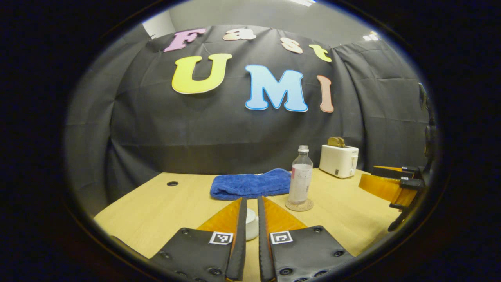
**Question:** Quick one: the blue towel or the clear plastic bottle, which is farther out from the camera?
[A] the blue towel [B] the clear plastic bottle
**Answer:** A

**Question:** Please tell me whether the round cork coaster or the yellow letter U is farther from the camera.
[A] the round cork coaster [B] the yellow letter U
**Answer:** B

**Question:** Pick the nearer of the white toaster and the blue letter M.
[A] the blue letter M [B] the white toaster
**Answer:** B

